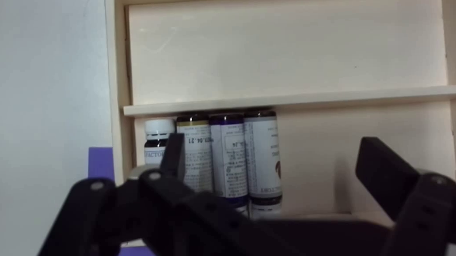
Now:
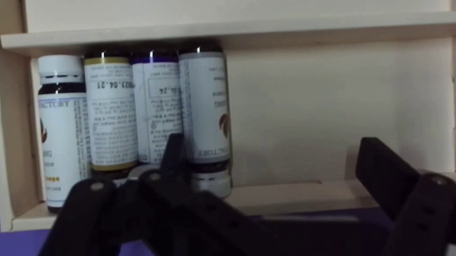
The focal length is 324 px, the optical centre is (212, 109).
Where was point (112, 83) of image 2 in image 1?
[198, 139]
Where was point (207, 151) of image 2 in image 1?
[267, 189]
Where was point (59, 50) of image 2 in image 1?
[161, 116]
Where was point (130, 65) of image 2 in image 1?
[210, 125]
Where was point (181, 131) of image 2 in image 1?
[246, 173]
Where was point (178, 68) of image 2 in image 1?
[243, 127]
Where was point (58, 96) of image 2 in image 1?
[159, 148]
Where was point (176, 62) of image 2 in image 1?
[242, 123]
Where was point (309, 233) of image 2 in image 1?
on the gripper
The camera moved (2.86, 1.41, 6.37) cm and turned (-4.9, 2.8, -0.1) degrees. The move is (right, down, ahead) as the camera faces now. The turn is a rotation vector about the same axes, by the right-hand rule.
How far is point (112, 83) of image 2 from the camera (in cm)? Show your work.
Same point in image 1: (198, 139)
Lens distortion: small
Without the rotation = (198, 139) rotated by (4.9, -2.8, 0.1) degrees = (182, 111)
Disparity in x = 182 - 112 = 70 px
Pixels from centre = 182 - 212 = -30 px
Depth = (focal length * move right - pixels from centre * move ahead) / disparity = (324 * 2.86 - (-30) * 6.37) / 70 = (926.64 - (-191.1)) / 70 = 1117.74 / 70 = 16.0 cm
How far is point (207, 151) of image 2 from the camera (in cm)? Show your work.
Same point in image 1: (267, 189)
Lens distortion: small
Without the rotation = (267, 189) rotated by (4.9, -2.8, 0.1) degrees = (250, 160)
Disparity in x = 250 - 207 = 43 px
Pixels from centre = 250 - 212 = 38 px
Depth = (focal length * move right - pixels from centre * move ahead) / disparity = (324 * 2.86 - 38 * 6.37) / 43 = (926.64 - 242.06) / 43 = 684.58 / 43 = 15.9 cm
